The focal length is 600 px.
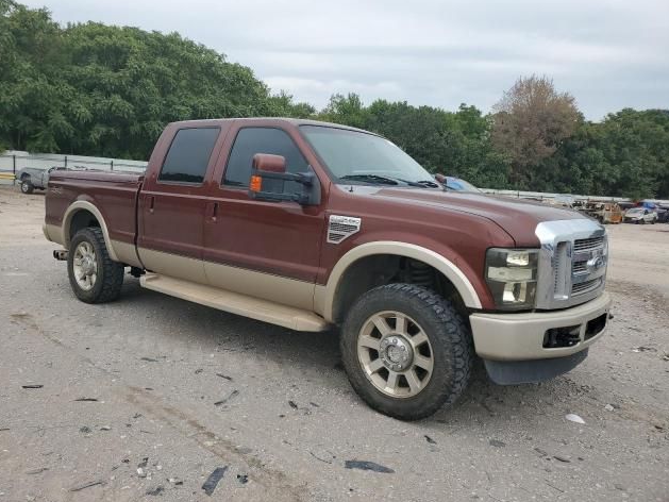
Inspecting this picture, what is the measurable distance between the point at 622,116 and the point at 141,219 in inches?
3078

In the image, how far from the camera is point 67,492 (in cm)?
284

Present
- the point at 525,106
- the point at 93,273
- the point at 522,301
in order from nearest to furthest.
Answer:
the point at 522,301 < the point at 93,273 < the point at 525,106

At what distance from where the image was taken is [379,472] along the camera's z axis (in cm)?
317

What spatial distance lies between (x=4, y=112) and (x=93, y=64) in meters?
5.38

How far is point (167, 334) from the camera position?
17.8ft

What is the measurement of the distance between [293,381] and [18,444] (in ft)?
6.03

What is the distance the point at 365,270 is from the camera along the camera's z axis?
14.1 feet

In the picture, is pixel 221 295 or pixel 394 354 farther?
pixel 221 295

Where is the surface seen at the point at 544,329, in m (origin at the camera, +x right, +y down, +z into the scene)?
(1.21, 0.45, 3.46)

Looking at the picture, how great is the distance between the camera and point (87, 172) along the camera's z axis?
6464mm

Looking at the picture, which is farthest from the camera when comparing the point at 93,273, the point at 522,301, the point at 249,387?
the point at 93,273

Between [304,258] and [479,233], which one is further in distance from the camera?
[304,258]

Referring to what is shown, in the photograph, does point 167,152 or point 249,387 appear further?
point 167,152

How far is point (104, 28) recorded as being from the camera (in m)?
37.6

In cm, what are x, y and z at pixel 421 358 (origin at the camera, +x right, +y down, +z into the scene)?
(54, 67, 372)

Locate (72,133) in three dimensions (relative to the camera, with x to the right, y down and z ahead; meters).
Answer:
(-14.35, -6.44, 32.73)

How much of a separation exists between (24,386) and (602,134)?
65.2 meters

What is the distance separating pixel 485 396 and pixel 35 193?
2714 centimetres

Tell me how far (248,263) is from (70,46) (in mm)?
35197

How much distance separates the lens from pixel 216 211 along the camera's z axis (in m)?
4.88

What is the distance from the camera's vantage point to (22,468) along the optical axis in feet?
9.92

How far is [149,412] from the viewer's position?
12.3 feet
